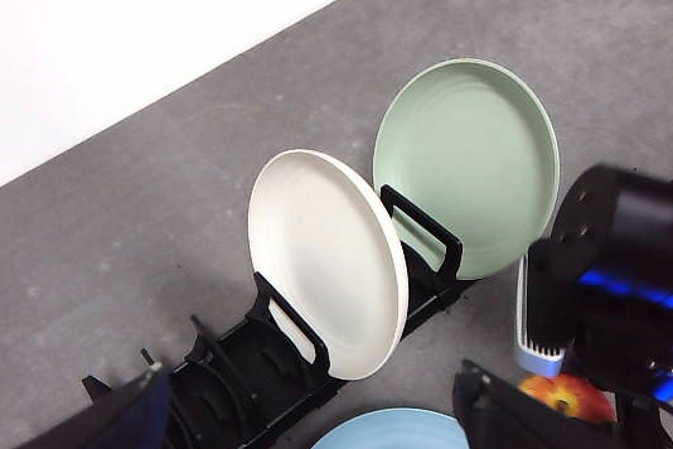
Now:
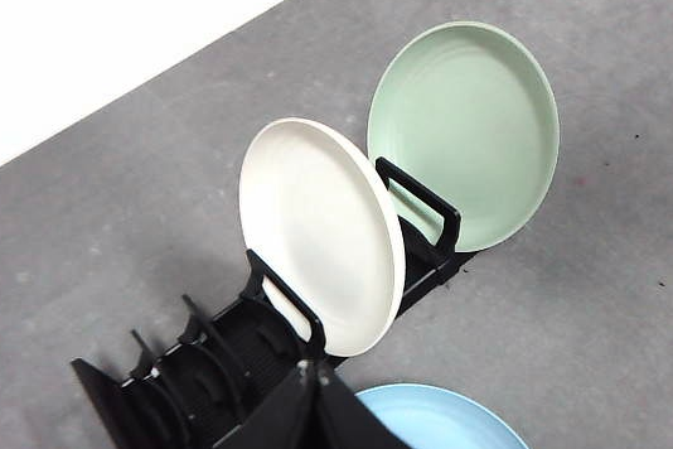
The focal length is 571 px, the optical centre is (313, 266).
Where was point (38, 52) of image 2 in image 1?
[54, 71]
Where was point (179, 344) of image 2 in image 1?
[186, 363]
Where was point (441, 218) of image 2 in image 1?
[444, 246]
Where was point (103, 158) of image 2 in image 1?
[115, 175]
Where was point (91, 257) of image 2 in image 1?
[101, 274]
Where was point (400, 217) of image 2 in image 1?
[403, 244]
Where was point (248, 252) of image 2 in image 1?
[256, 275]
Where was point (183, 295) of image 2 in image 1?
[191, 315]
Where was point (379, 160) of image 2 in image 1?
[384, 188]
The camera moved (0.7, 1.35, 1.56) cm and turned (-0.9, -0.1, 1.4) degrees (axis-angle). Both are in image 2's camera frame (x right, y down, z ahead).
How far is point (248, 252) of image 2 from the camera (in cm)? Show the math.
Match in image 1: (256, 275)
Lens distortion: small
Without the rotation = (256, 275) rotated by (0.9, 0.1, -1.4) degrees = (257, 267)
Shift in y = 267 - 252 = 15 px
Pixels from centre = 267 - 266 = 1 px
Depth = (focal length × move down - pixels from centre × move ahead) / shift = (571 × 1.35 - 1 × 1.56) / 15 = (770.85 - 1.56) / 15 = 769.29 / 15 = 51.3 cm
